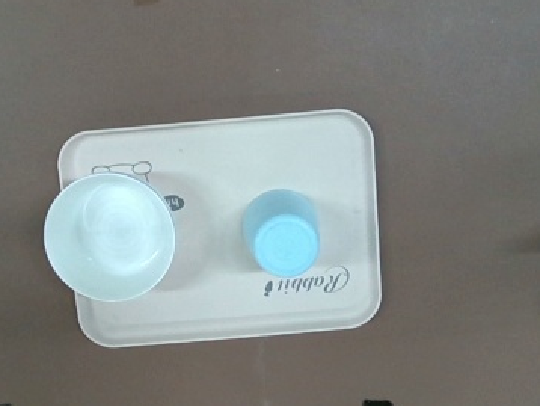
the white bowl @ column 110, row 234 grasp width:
12 cm
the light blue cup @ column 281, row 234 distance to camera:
49 cm
